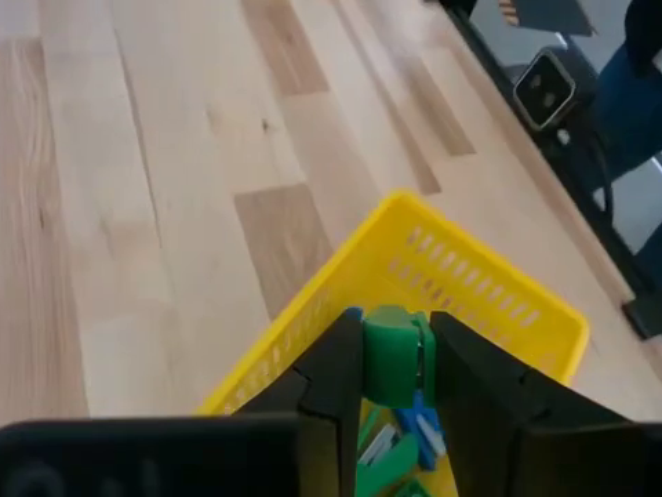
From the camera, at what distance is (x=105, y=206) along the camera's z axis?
0.250 m

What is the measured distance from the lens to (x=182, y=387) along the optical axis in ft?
0.695

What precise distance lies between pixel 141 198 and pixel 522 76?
285 millimetres

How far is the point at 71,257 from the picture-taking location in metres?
0.233

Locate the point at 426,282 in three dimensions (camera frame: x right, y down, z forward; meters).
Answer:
(0.053, 0.019, 0.241)

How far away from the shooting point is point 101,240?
24.0 cm

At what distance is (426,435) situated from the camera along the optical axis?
0.660ft

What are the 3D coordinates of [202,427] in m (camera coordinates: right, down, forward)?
(-0.010, 0.014, 0.036)

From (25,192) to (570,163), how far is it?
0.353 meters

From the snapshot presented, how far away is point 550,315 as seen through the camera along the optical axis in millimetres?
204

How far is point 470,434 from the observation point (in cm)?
7.3

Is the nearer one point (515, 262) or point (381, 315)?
point (381, 315)

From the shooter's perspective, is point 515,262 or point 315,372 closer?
point 315,372

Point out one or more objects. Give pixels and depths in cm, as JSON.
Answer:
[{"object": "small green stapler", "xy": [390, 362], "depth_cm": 9.2}, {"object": "yellow bin", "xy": [469, 289], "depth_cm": 22.6}]

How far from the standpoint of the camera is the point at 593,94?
298 mm

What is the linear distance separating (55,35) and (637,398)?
43.0 centimetres

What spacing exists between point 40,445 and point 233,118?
11.09 inches
